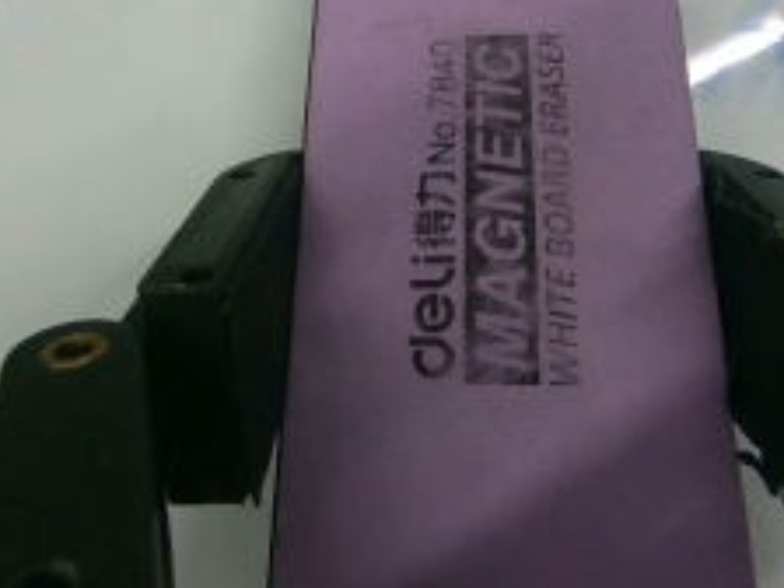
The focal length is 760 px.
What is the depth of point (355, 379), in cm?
8.0
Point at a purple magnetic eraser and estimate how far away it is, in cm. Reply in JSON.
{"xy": [509, 474], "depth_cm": 7.6}
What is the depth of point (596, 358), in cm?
8.0
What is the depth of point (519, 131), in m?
0.090
